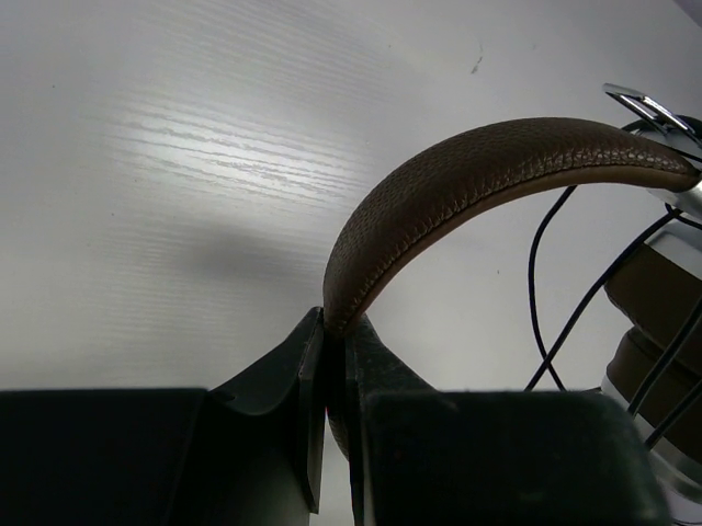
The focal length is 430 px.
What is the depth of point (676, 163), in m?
0.11
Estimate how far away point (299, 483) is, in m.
0.07
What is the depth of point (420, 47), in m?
0.31
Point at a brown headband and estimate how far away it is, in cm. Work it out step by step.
Position in the image: (494, 164)
Opposite edges: (327, 266), (634, 136)
Size in the image = sqrt((634 - 327)^2 + (266 - 136)^2) = 333 px
Actual size ≈ 8.7 cm
Distance from the camera = focal length * actual size / size in the image = 430 * 8.7 / 333 = 11.2 cm
